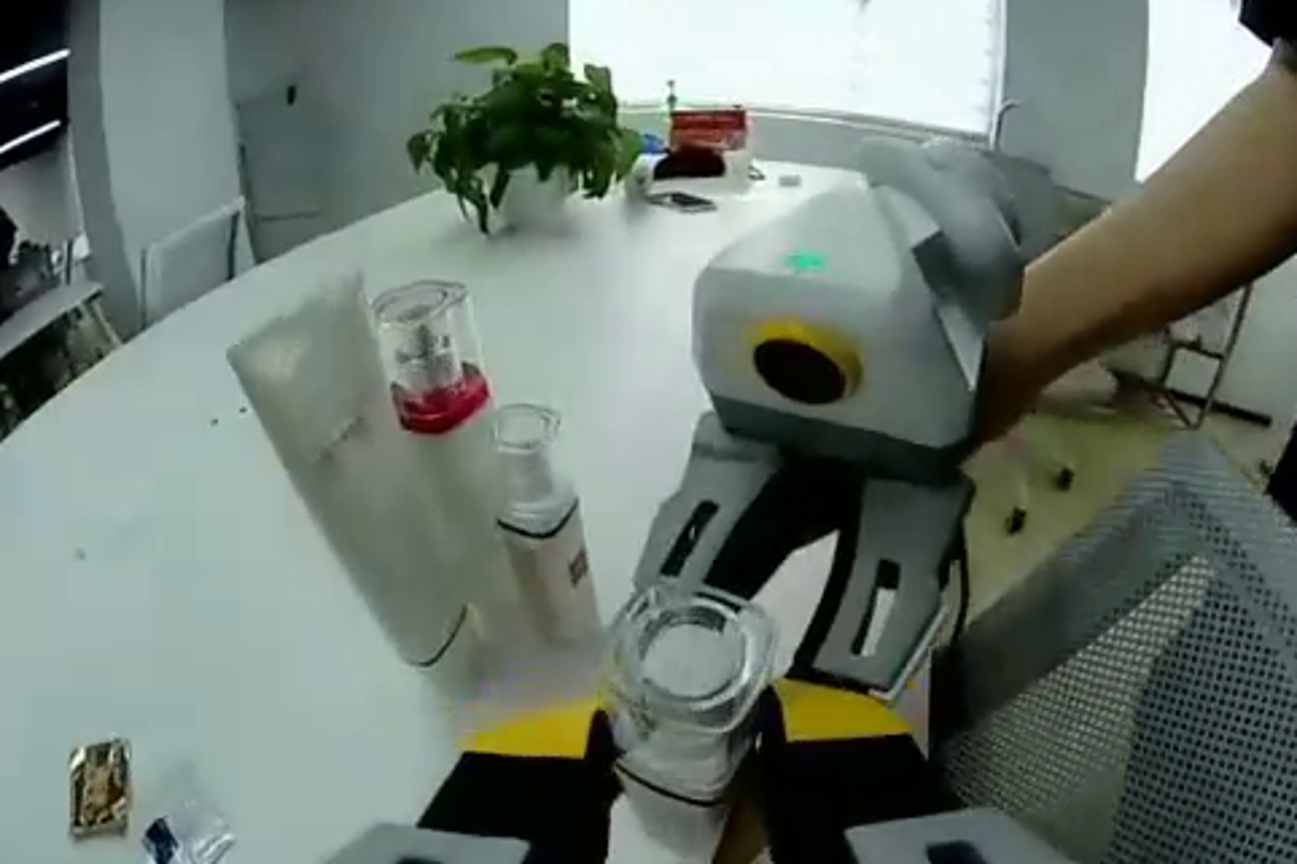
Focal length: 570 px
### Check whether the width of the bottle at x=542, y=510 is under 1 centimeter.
Nope

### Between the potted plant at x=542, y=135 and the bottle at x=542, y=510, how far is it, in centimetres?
75.4

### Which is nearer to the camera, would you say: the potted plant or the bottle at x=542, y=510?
bottle

